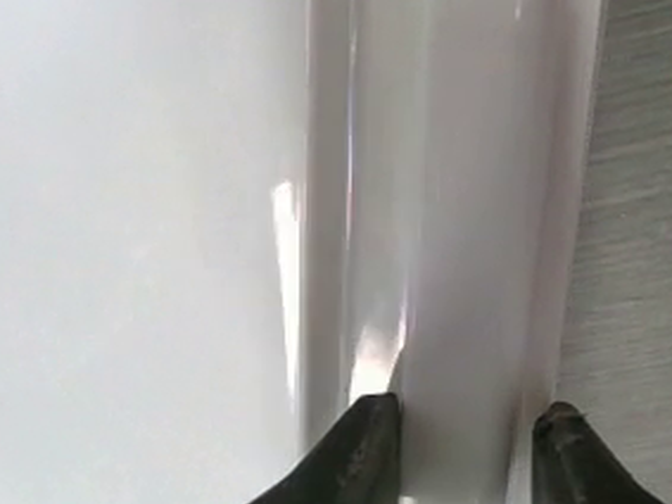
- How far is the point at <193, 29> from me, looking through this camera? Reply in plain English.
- From where the picture was taken, the point at <193, 29> is about 14.6 cm away.
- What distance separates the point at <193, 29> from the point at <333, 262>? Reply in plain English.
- The point at <193, 29> and the point at <333, 262> sit about 3.9 cm from each other.
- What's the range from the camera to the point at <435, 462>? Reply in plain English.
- The camera's distance to the point at <435, 462> comes out to 14.3 cm.
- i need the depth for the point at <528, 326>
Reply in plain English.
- In this image, the depth of the point at <528, 326> is roughly 13.7 cm.
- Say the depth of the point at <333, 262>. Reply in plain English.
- The camera is separated from the point at <333, 262> by 15.9 cm.
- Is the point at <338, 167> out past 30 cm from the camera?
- no
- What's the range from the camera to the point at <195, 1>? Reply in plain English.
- The point at <195, 1> appears at a camera distance of 14.4 cm.
